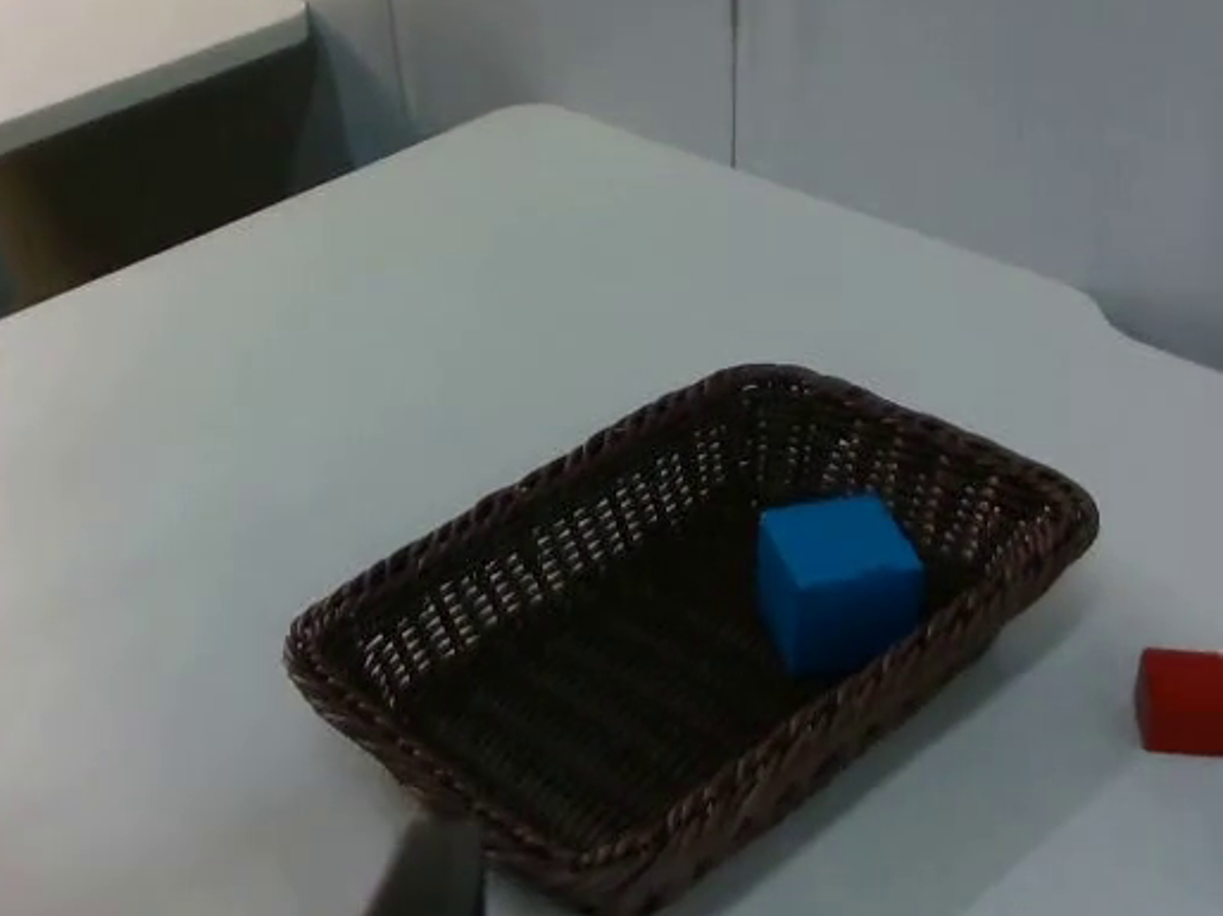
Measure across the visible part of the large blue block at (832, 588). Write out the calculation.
Real span ≈ 7.1 cm
Edge pixels: (757, 599), (927, 575)
Span in the image = √((927 − 757)² + (599 − 575)²) = 172 px
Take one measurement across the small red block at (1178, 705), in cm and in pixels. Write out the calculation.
Real span ≈ 3.9 cm
Edge pixels: (1178, 650), (1178, 753)
Span in the image = 753 − 650 = 103 px
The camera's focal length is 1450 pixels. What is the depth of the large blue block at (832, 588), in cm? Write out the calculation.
Distance = focal length × real span ÷ span in the image = 1450 × 7.1 ÷ 172 = 59.9 cm
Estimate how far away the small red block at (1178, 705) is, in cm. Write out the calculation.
Distance = focal length × real span ÷ span in the image = 1450 × 3.9 ÷ 103 = 54.9 cm
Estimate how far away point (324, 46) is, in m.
1.344
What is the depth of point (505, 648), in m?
0.624
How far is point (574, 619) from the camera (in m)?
0.639
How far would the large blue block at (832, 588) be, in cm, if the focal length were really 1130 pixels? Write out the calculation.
Distance = focal length × real span ÷ span in the image = 1130 × 7.1 ÷ 172 = 46.6 cm
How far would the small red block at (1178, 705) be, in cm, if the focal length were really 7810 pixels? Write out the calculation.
Distance = focal length × real span ÷ span in the image = 7810 × 3.9 ÷ 103 = 295.7 cm
